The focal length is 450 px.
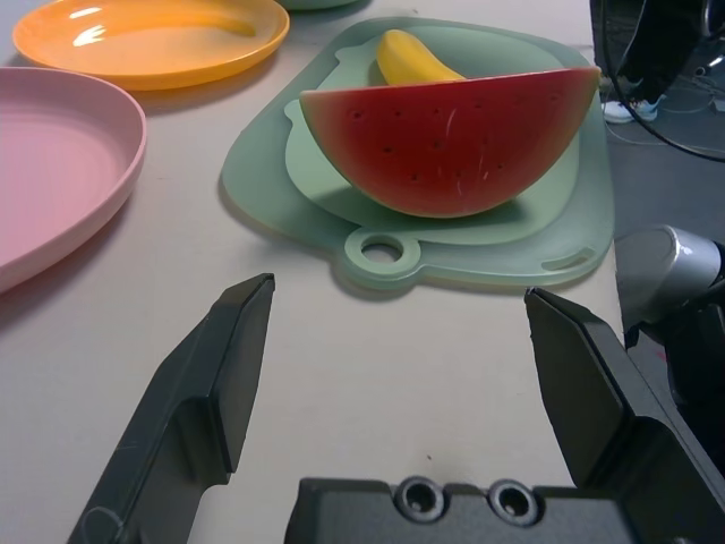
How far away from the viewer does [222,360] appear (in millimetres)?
86

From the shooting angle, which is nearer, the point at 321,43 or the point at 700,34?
the point at 321,43

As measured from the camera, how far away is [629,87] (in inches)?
73.95

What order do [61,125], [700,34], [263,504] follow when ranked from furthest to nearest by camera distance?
[700,34]
[61,125]
[263,504]

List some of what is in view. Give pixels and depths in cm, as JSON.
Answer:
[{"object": "watermelon wedge", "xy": [453, 136], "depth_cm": 19.4}]

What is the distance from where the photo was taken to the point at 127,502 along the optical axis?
6.1 cm

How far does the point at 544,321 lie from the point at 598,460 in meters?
0.04

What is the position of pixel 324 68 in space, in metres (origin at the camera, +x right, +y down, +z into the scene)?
(-0.029, -0.160, 0.346)

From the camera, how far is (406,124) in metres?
0.19

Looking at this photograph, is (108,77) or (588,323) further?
(108,77)

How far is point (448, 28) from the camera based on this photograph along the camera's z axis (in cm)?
42.0

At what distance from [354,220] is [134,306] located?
0.343 ft

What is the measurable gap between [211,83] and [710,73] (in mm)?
2660

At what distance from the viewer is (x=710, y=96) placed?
211.6 cm

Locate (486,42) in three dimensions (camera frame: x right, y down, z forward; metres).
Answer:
(0.113, -0.210, 0.402)

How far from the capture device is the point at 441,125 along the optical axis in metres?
0.19

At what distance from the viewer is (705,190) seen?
5.329 feet

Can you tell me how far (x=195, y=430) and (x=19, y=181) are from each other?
225mm
